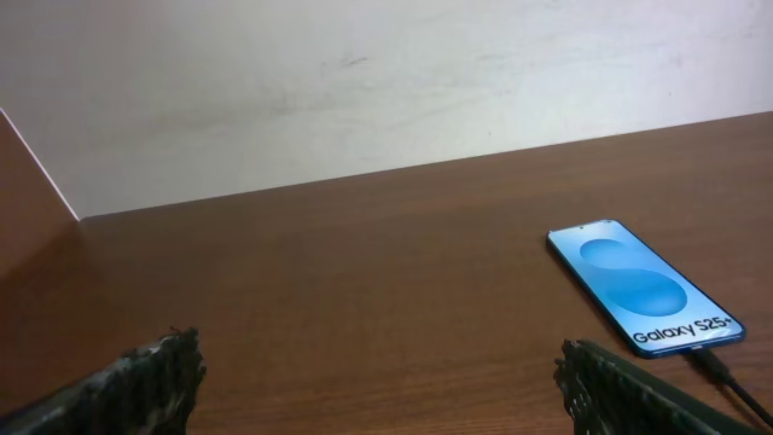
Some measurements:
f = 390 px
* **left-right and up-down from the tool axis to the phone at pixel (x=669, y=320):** Right 20.7 cm / down 12.0 cm.
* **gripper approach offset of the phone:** 15.2 cm.
